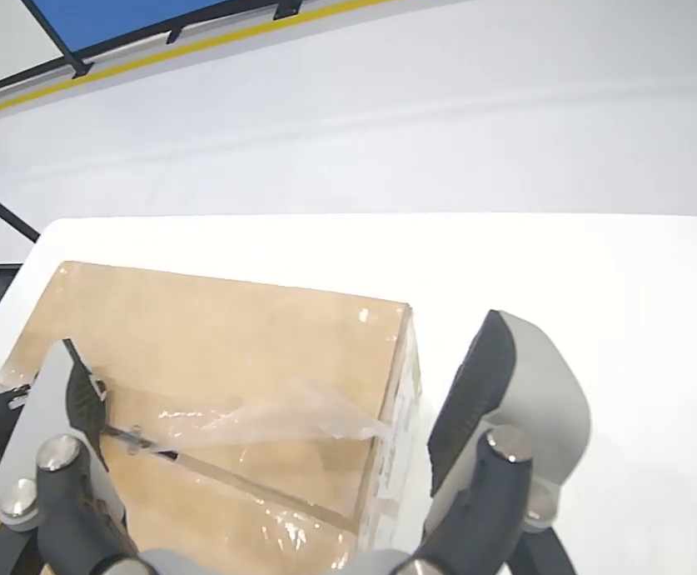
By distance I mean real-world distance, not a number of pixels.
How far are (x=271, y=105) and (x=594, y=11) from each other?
3.992 feet

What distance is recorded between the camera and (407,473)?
1.118 ft

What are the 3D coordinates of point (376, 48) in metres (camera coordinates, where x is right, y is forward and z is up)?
(0.105, 1.635, 0.937)

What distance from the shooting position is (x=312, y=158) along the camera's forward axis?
137.5 centimetres

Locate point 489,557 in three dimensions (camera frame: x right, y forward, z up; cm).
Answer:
(2.3, 6.7, -4.5)

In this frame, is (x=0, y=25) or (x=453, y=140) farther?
(x=0, y=25)

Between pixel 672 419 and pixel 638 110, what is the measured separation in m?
1.221

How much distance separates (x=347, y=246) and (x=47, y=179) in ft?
6.257

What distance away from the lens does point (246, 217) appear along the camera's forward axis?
53.2cm

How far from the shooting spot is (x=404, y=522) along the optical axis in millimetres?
325

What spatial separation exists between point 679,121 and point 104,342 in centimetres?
149.1

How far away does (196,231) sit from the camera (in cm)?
54.1

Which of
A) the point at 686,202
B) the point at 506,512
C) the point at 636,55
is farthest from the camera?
the point at 636,55

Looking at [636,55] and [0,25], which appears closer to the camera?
[636,55]

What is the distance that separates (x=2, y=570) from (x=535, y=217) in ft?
1.544

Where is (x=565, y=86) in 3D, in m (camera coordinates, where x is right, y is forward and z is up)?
(0.666, 1.328, 0.615)

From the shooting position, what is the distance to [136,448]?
224 mm

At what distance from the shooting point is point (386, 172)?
127.8 centimetres

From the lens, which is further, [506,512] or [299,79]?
[299,79]

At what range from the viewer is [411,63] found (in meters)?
1.538

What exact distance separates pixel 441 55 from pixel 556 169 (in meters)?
0.679

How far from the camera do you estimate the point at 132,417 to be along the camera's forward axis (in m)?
0.234

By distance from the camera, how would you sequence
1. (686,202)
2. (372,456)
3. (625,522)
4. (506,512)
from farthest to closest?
1. (686,202)
2. (625,522)
3. (372,456)
4. (506,512)
